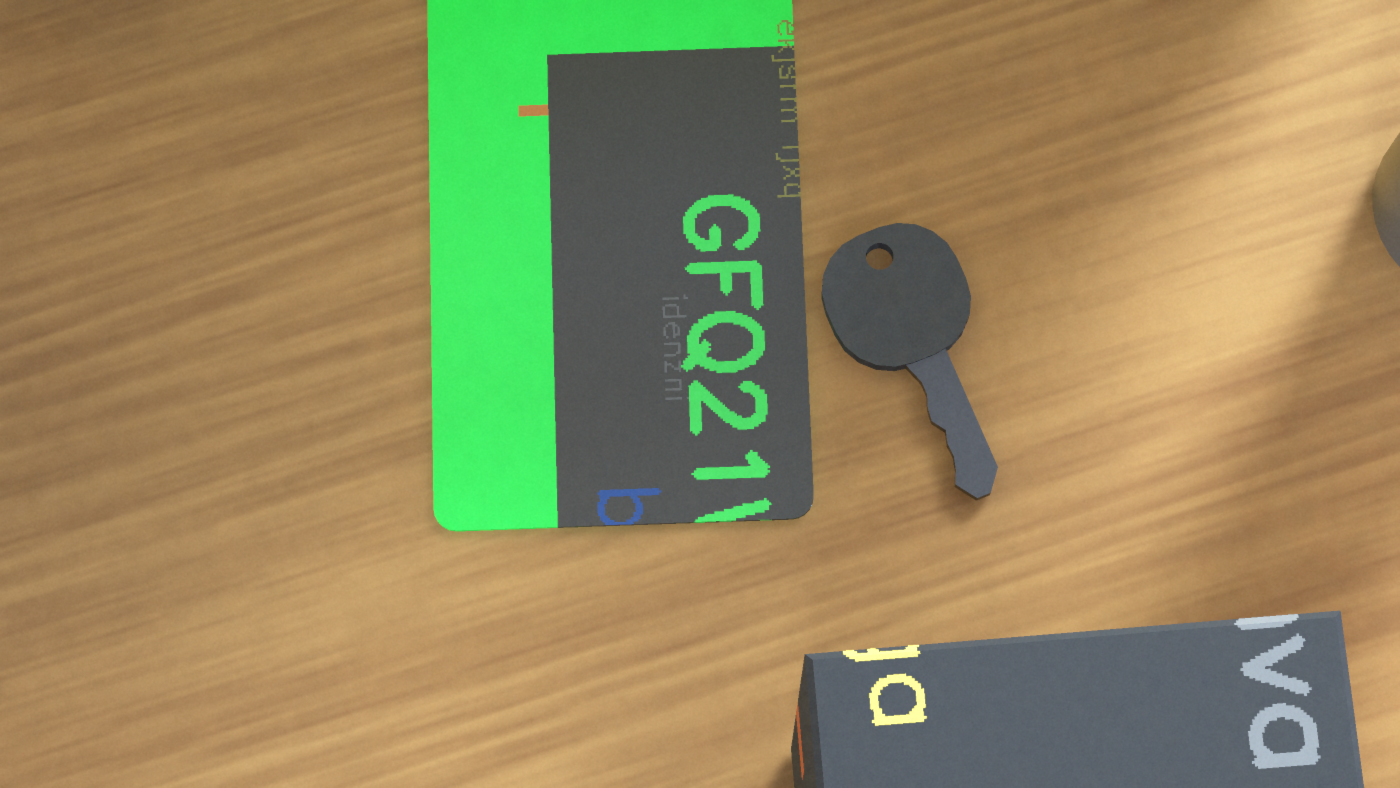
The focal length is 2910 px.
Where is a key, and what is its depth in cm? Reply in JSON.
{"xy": [912, 330], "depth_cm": 41.6}
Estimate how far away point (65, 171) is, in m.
0.43
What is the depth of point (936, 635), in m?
0.41
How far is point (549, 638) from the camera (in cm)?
40.9
